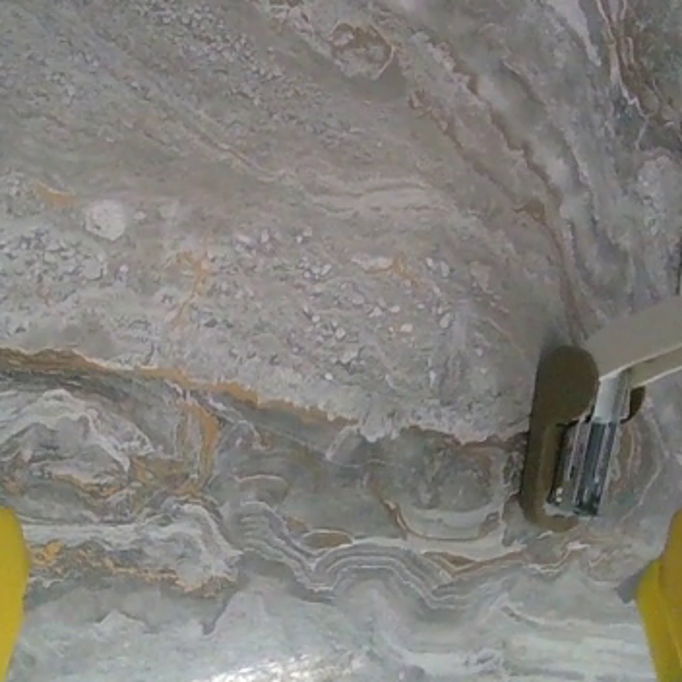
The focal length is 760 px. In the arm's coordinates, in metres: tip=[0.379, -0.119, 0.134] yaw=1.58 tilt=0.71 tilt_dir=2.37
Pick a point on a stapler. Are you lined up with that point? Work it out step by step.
Stapler: at (615, 372)
Where the gripper would land if lowered vertically: (107, 416)
Offset right in the image ≈ 0.157 m
Offset up in the image ≈ 0.005 m
Image right, in the arm's axes = (cos(yaw), sin(yaw)) = (cos(1.58), sin(1.58)) = (-0.009, 1.000)
Image up, in the arm's axes = (-sin(yaw), cos(yaw)) = (-1.000, -0.009)
Move = offset right × image right + offset up × image up = 0.157 × (-0.009, 1.000) + 0.005 × (-1.000, -0.009) = (-0.006, 0.157) m
New position = tip + move = (0.379, -0.119) + (-0.006, 0.157) = (0.373, 0.038) m
Length of the move = √((-0.006)² + 0.157²) = 0.157 m
Lined up (within 0.02 m)? 0.157 ≥ 0.02, so no
